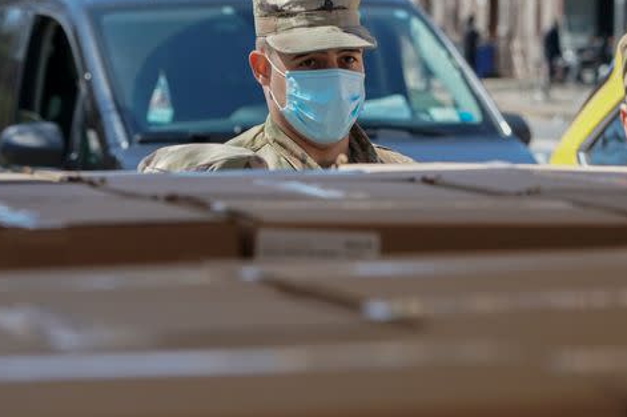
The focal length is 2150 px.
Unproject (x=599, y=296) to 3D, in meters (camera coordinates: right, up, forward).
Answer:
(0.28, -0.09, 2.13)

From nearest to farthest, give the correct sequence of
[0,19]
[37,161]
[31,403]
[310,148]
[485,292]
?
[31,403]
[485,292]
[310,148]
[37,161]
[0,19]

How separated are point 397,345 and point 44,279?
22.1 inches

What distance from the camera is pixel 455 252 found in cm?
261

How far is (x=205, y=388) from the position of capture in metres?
1.67

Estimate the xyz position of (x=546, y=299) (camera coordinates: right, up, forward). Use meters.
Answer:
(0.23, -0.09, 2.09)

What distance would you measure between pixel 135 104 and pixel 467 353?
5729 millimetres

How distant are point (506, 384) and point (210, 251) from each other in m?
0.92

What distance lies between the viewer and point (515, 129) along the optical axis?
7939mm

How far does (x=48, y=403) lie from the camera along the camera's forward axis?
1.62 meters

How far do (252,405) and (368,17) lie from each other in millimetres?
6500

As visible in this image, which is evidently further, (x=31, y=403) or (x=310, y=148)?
(x=310, y=148)

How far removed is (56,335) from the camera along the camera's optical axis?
1.87 meters

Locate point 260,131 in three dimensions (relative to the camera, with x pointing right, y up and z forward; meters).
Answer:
(-0.13, 0.20, 5.43)

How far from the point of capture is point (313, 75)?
537 cm

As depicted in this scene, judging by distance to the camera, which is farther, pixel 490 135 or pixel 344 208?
pixel 490 135

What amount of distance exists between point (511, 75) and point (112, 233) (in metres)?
47.9

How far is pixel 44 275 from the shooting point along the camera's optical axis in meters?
2.29

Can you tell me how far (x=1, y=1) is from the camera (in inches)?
349

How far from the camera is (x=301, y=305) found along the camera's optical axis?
2055 mm

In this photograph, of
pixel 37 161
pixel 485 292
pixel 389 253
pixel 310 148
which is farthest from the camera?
pixel 37 161

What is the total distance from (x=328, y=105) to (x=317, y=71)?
0.35 ft

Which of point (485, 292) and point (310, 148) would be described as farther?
point (310, 148)
